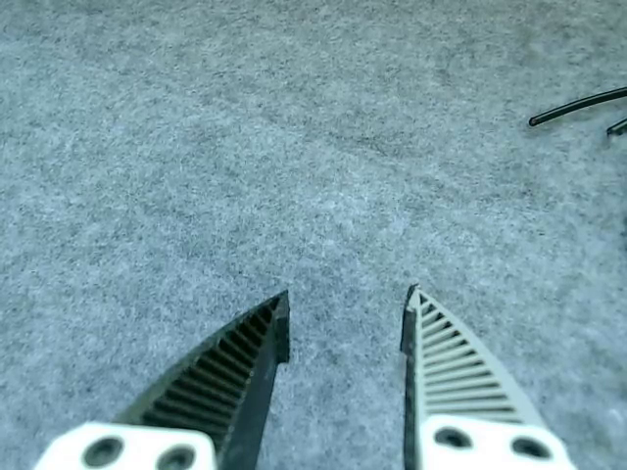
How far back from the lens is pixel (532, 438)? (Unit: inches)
3.0

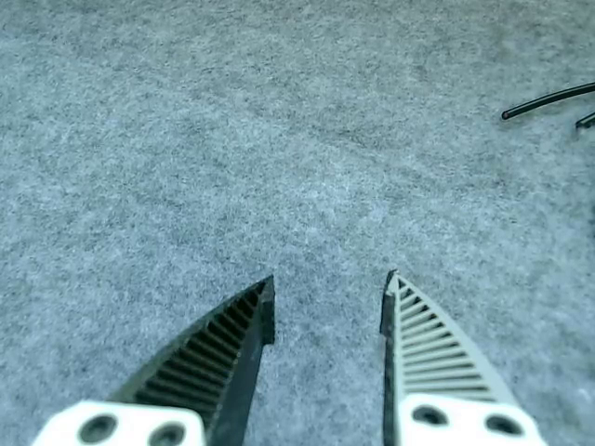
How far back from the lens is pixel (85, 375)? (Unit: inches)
6.5

